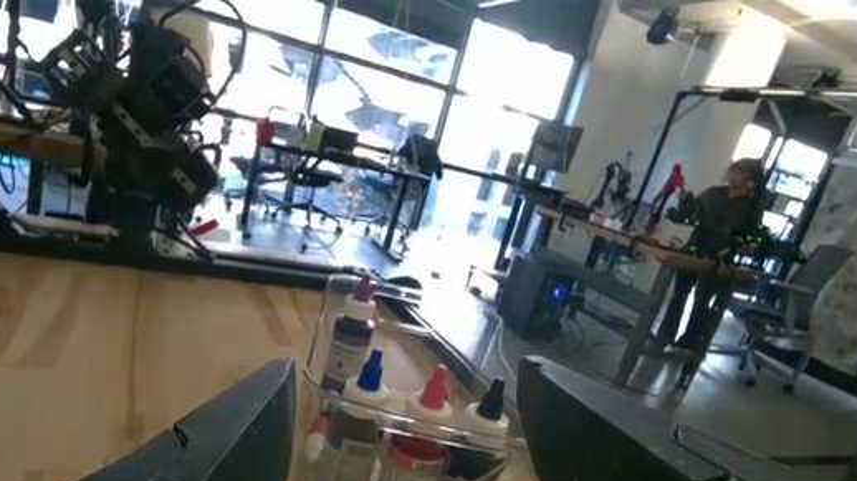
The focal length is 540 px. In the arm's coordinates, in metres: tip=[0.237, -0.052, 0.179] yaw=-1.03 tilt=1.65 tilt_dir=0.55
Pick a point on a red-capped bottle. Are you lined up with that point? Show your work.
Red-capped bottle: at (432, 392)
Spot straight below the gripper: below the image
Gap right in the image ≈ 0.047 m
Gap up in the image ≈ 0.189 m
Image right, in the arm's axes = (cos(yaw), sin(yaw)) = (cos(-1.03), sin(-1.03)) = (0.515, -0.857)
Image up, in the arm's axes = (-sin(yaw), cos(yaw)) = (0.857, 0.515)
Move = gap right × image right + gap up × image up = 0.047 × (0.515, -0.857) + 0.189 × (0.857, 0.515) = (0.186, 0.057) m
Target = tip + move = (0.237, -0.052) + (0.186, 0.057) = (0.423, 0.005) m
Length of the move = √(0.186² + 0.057²) = 0.195 m
Lined up (within 0.02 m)? 0.195 ≥ 0.02, so no
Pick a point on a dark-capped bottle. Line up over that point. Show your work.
Dark-capped bottle: at (492, 399)
Spot straight below the gripper: below the image
Gap right in the image ≈ 0.084 m
Gap up in the image ≈ 0.192 m
Image right, in the arm's axes = (cos(yaw), sin(yaw)) = (cos(-1.03), sin(-1.03)) = (0.515, -0.857)
Image up, in the arm's axes = (-sin(yaw), cos(yaw)) = (0.857, 0.515)
Move = gap right × image right + gap up × image up = 0.084 × (0.515, -0.857) + 0.192 × (0.857, 0.515) = (0.208, 0.027) m
Target = tip + move = (0.237, -0.052) + (0.208, 0.027) = (0.445, -0.025) m
Length of the move = √(0.208² + 0.027²) = 0.210 m
Already lined up (within 0.02 m)? 0.210 ≥ 0.02, so no
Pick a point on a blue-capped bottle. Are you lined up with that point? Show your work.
Blue-capped bottle: at (369, 372)
Spot straight below the gripper: below the image
Gap right in the image ≈ 0.009 m
Gap up in the image ≈ 0.193 m
Image right, in the arm's axes = (cos(yaw), sin(yaw)) = (cos(-1.03), sin(-1.03)) = (0.515, -0.857)
Image up, in the arm's axes = (-sin(yaw), cos(yaw)) = (0.857, 0.515)
Move = gap right × image right + gap up × image up = 0.009 × (0.515, -0.857) + 0.193 × (0.857, 0.515) = (0.170, 0.092) m
Target = tip + move = (0.237, -0.052) + (0.170, 0.092) = (0.407, 0.040) m
Length of the move = √(0.170² + 0.092²) = 0.193 m
Lined up (within 0.02 m)? 0.193 ≥ 0.02, so no
